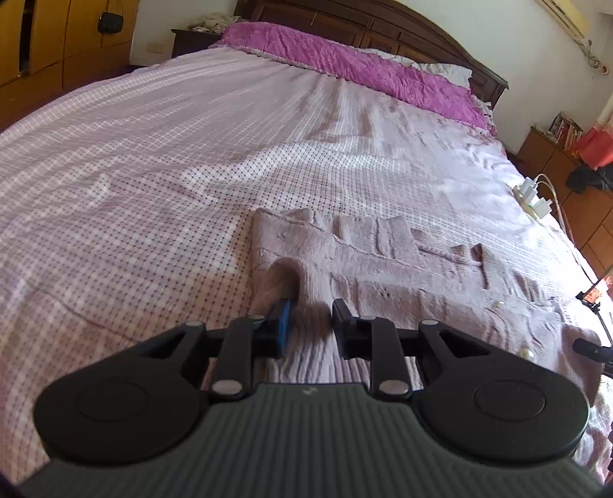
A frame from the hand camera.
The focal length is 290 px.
(1) Between the pink sweater located at (383,276) and the spot at (170,120), which is nearer the lens?
Solution: The pink sweater located at (383,276)
(2) How far are the spot at (223,83) and the bed located at (153,172) from each other? I need it in inches.
Solution: Roughly 20 in
(3) What's nearer the camera in this picture, the dark wooden headboard located at (383,30) or the bed located at (153,172)?
Solution: The bed
(4) depth of the crinkly purple pillow located at (345,64)
I need it in inches.
Solution: Roughly 49 in
(5) Find the real distance, not the image one, between the dark wooden headboard located at (383,30) and the pink sweater located at (383,276). I need it in inches.
Solution: Roughly 78 in
(6) Depth of the spot at (126,71) from the viewer? I need it in inches.
Solution: Roughly 70 in
(7) In this image, which is closer: the spot at (473,145) or the spot at (223,83)?
Solution: The spot at (223,83)
(8) Could you estimate how far the spot at (201,402) is from the camera? I need it in inches.
Solution: Roughly 2 in
